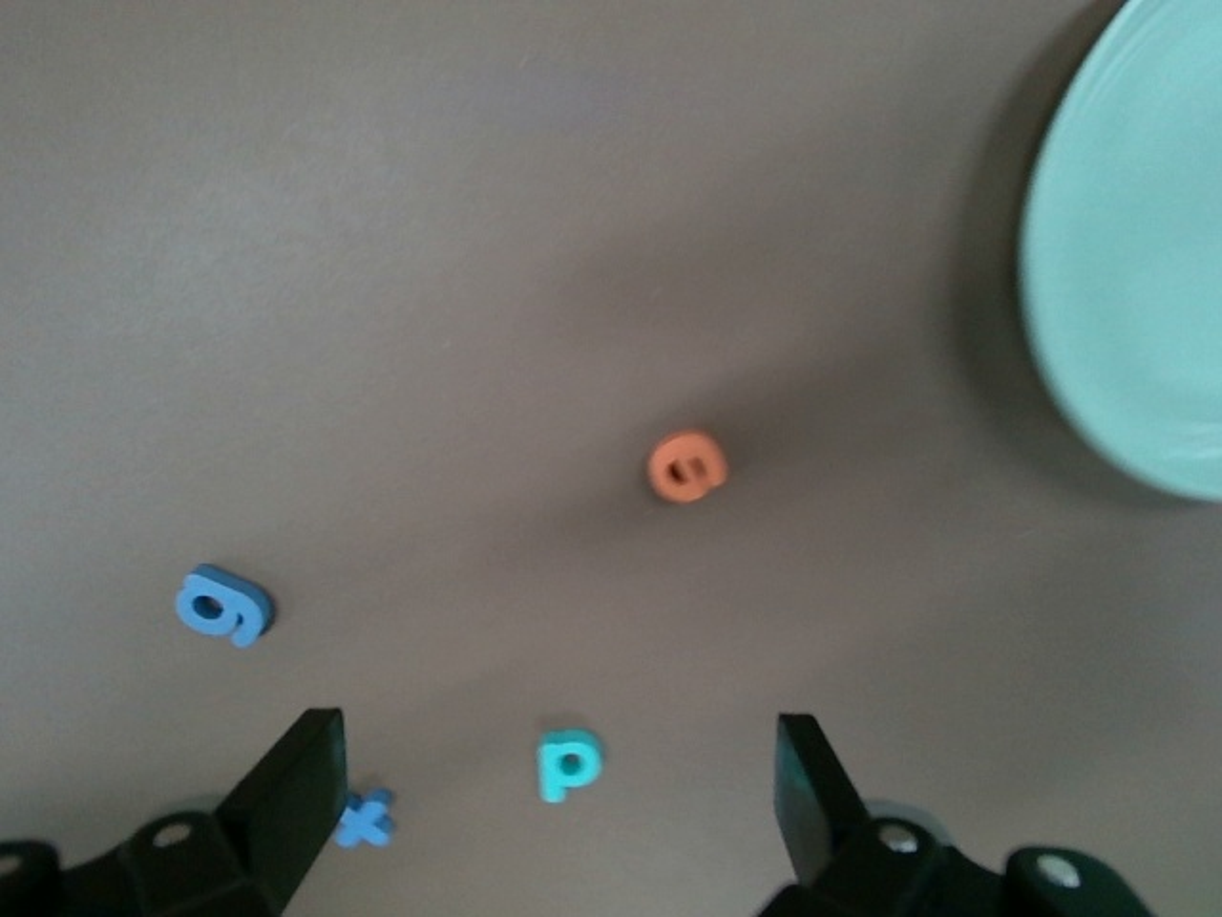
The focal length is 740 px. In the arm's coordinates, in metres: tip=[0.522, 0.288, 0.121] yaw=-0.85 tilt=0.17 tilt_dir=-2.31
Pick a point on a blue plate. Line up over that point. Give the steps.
Blue plate: pixel (1121, 220)
Spot straight below the gripper: (577, 523)
Offset right in the picture ≈ 0.191 m
Offset up in the picture ≈ 0.109 m
Picture right, in the arm's axes = (cos(yaw), sin(yaw)) = (cos(-0.85), sin(-0.85)) = (0.660, -0.751)
Picture up, in the arm's axes = (-sin(yaw), cos(yaw)) = (0.751, 0.660)
Move = offset right × picture right + offset up × picture up = 0.191 × (0.660, -0.751) + 0.109 × (0.751, 0.660) = (0.208, -0.072) m
Target = tip + move = (0.522, 0.288) + (0.208, -0.072) = (0.730, 0.216) m
Length of the move = √(0.208² + (-0.072)²) = 0.220 m
Lined up before moving (within 0.02 m)? 0.220 ≥ 0.02, so no
